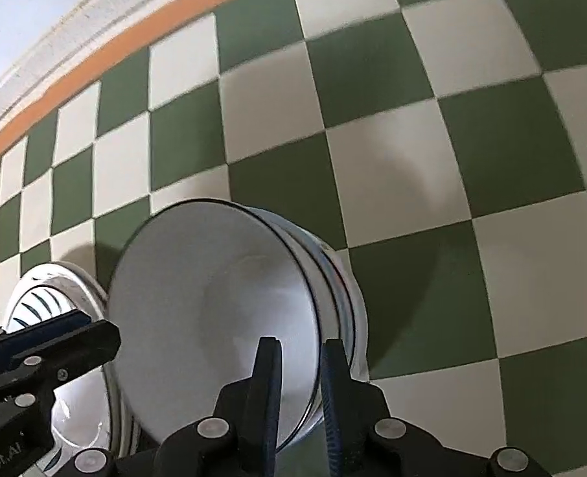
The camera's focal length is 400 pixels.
The camera sees the point at (103, 401) at a depth of 11 in.
Measured from the camera, the point at (166, 195) sits behind the point at (274, 286) by 5 in.
Comparing how far the point at (26, 185) and the point at (581, 15) are from the camera, the nearer is the point at (581, 15).
The camera sees the point at (584, 181) at a depth of 7 in.
The camera sees the point at (400, 177) at a depth of 9 in.
The distance from the point at (581, 15) to the point at (400, 177) is 7 in.
